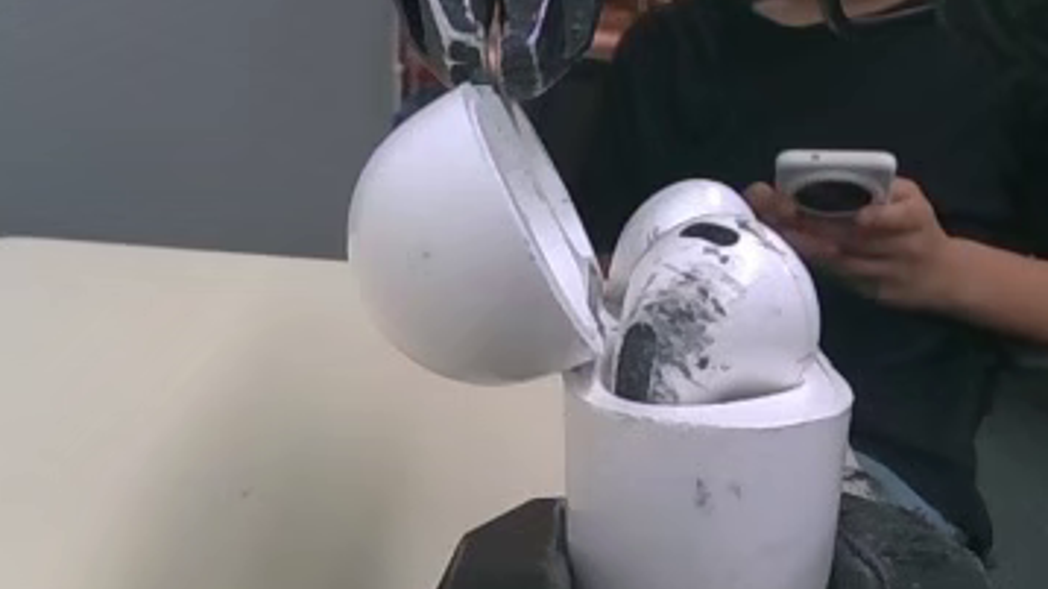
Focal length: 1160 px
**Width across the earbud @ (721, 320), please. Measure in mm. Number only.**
14

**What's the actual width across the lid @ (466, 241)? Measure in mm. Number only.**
16

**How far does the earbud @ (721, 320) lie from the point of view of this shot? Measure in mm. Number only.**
76

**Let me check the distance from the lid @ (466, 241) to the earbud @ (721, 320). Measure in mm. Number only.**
17

